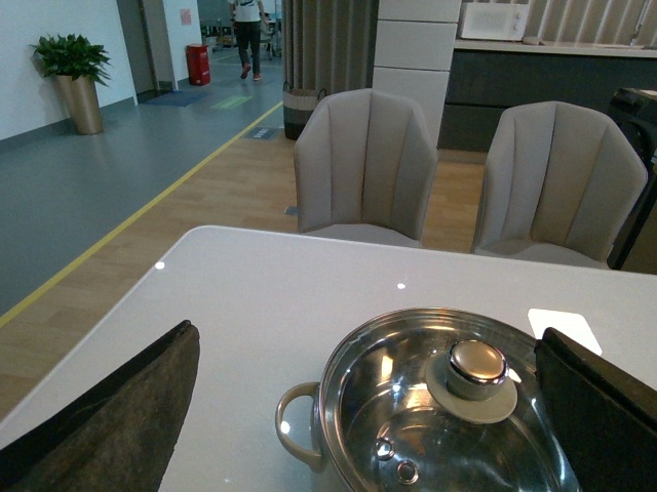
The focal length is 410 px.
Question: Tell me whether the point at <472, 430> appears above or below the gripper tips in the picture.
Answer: Below.

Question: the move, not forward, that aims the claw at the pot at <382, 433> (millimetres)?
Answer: 47 millimetres to the right, then 295 millimetres down.

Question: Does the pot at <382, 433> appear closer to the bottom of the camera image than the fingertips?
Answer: Yes.

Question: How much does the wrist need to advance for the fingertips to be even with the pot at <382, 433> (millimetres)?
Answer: Approximately 188 millimetres.

